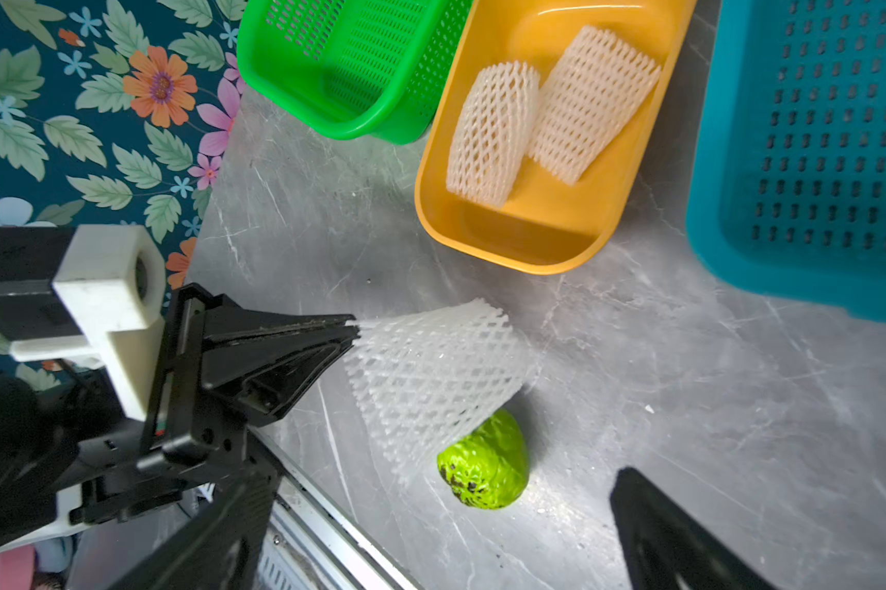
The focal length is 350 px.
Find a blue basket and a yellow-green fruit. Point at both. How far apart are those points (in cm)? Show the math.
Blue basket: at (799, 222), depth: about 22.8 cm
Yellow-green fruit: at (483, 467), depth: about 24.5 cm
Offset across the image: about 25.9 cm
Depth offset = 24.5 - 22.8 = 1.7 cm
Straight-line distance = sqrt(offset across the image^2 + depth offset^2) = sqrt(25.9^2 + 1.7^2) = 26.0 cm
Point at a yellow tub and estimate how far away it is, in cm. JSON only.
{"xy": [555, 222], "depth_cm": 30.2}
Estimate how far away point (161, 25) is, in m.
0.51
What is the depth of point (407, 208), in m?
0.38
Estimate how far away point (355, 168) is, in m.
0.43
